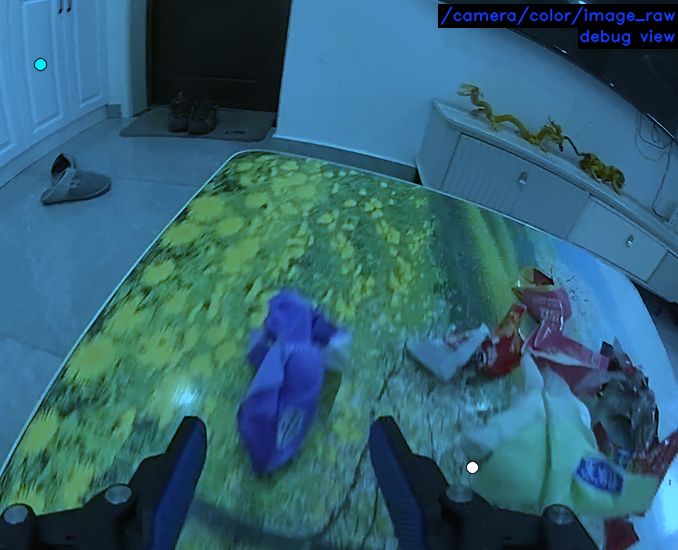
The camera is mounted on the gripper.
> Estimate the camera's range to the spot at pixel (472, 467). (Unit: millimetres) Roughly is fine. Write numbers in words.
one hundred seventy-seven millimetres
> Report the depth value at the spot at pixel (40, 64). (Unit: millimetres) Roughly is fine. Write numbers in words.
one thousand fifty-five millimetres
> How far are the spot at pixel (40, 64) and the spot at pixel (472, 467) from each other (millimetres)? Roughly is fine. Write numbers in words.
two thousand fourteen millimetres
